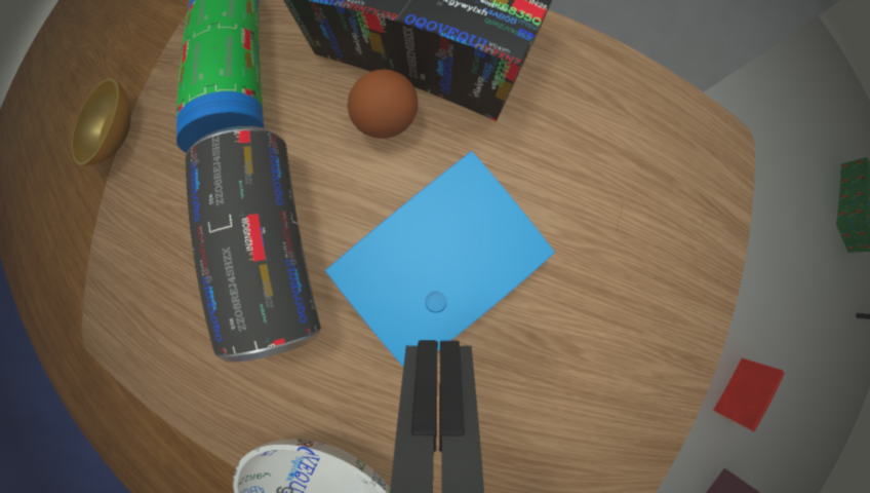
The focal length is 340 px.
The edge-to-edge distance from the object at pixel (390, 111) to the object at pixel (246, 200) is 42 millimetres.
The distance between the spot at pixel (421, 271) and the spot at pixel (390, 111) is 89 millimetres.
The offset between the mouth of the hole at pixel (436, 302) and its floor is 4 millimetres.
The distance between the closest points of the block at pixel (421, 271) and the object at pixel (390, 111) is 37 millimetres.
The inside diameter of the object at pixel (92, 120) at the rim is 81 millimetres.
